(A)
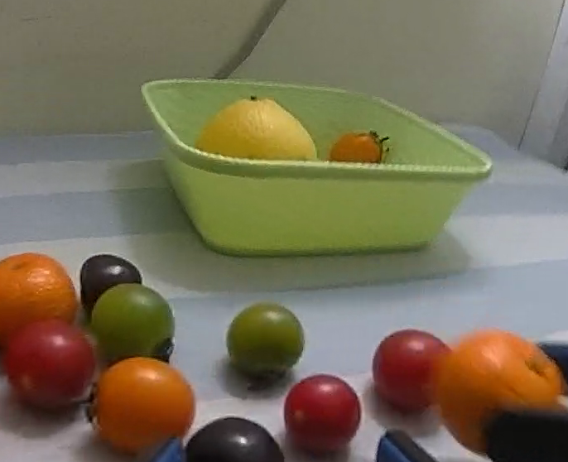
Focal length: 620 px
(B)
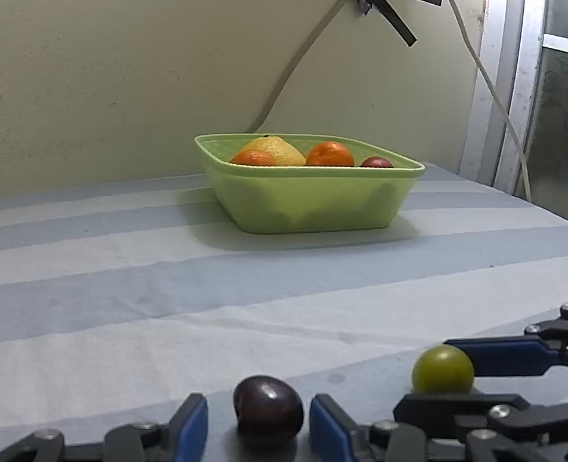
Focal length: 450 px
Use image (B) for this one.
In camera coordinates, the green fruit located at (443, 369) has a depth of 0.17 m.
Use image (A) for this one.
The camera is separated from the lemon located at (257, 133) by 0.31 m.
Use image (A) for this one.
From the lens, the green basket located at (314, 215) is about 0.29 m away.
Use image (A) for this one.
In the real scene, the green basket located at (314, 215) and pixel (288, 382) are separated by 0.09 m, point to point.
